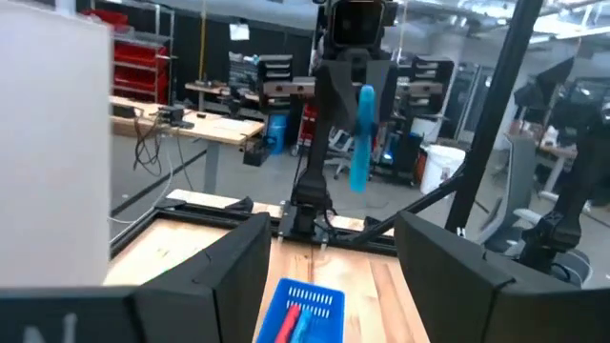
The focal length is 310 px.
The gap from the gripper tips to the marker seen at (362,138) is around 0.137 m.
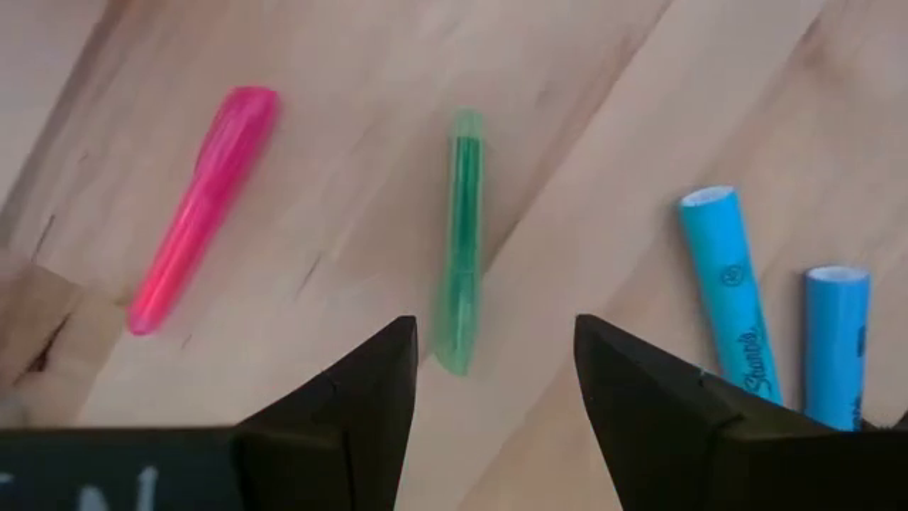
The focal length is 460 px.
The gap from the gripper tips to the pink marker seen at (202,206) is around 0.104 m.
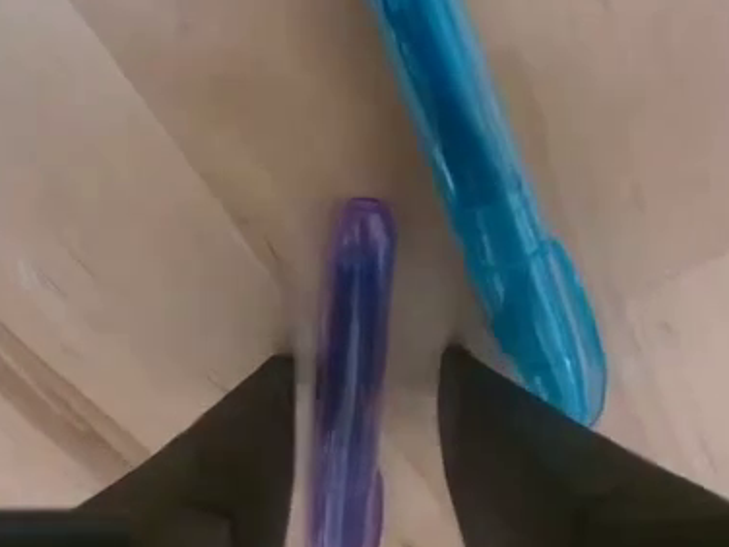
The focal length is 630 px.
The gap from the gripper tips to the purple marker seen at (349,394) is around 0.005 m.
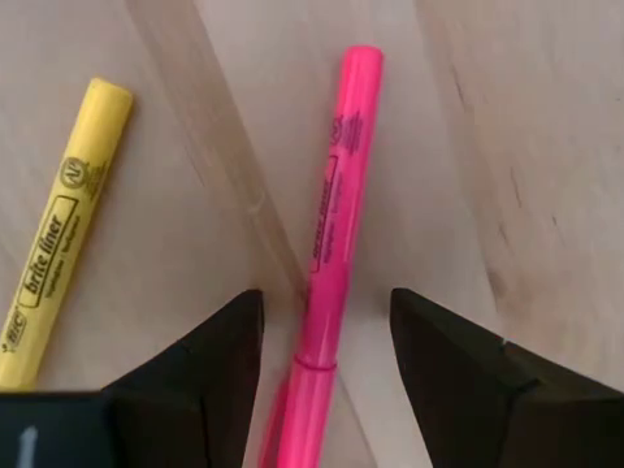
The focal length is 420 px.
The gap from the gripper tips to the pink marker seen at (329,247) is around 0.023 m.
